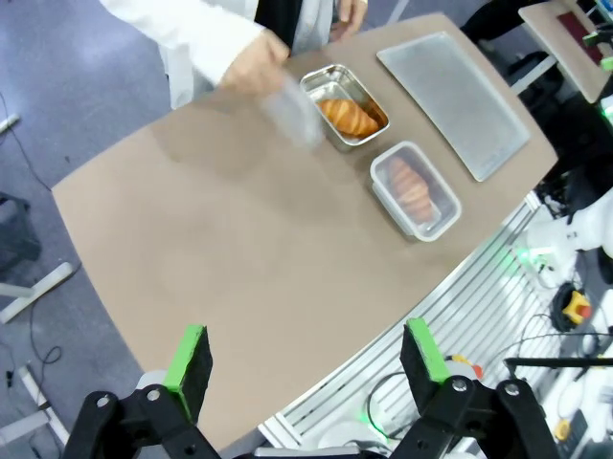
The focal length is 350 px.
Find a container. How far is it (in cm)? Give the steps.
Position in the image: (445, 203)
Endpoints: (384, 153), (443, 232)
Size in pixels = √((443 - 384)² + (232 - 153)²) = 99 px
True size ≈ 19.4 cm
Depth = focal length · true size / size in pixels = 350 · 19.4 / 99 = 68.6 cm
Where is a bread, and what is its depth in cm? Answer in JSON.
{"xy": [348, 117], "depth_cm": 66.8}
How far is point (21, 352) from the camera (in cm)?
117.1
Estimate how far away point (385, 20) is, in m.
2.035
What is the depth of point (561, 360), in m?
0.577
